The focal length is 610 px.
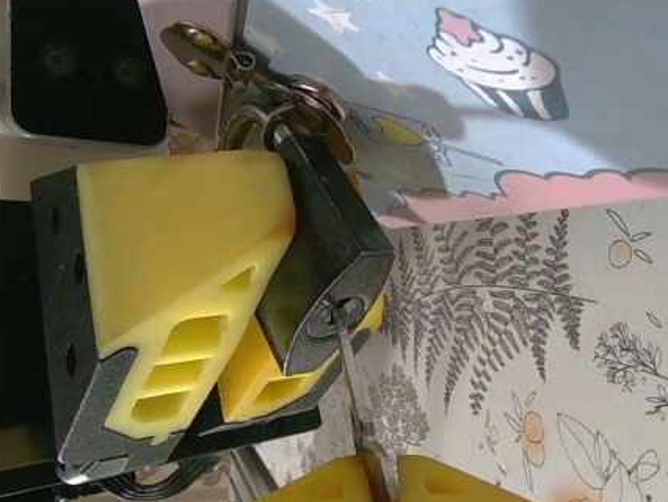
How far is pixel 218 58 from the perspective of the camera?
107mm

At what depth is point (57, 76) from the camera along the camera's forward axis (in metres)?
0.162

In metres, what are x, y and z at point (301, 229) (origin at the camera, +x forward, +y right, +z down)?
(0.101, -0.005, -0.003)

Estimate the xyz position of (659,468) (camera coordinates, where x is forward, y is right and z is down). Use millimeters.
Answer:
(148, 82, 55)

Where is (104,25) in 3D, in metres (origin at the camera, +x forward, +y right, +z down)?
(0.168, -0.061, -0.060)

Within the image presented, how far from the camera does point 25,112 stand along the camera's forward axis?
0.158 metres

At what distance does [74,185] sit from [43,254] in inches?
0.94

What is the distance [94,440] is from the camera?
0.119 metres

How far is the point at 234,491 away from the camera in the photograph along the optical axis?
69.8 centimetres

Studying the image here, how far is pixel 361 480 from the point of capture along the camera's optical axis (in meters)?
0.082

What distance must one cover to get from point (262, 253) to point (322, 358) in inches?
1.16

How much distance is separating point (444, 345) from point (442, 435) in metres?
0.037

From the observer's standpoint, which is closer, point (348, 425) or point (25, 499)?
point (25, 499)

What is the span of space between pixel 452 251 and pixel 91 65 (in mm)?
152

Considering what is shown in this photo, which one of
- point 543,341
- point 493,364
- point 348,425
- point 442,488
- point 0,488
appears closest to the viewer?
point 442,488

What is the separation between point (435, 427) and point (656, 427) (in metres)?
0.121

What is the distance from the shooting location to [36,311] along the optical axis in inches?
5.76

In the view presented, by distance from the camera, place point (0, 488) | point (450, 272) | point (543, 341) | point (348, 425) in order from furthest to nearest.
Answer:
point (348, 425), point (450, 272), point (543, 341), point (0, 488)

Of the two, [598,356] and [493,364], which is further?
[493,364]

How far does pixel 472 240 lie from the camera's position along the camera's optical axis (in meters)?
0.239

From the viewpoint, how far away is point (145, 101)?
0.176 metres

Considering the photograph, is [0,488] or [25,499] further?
[25,499]
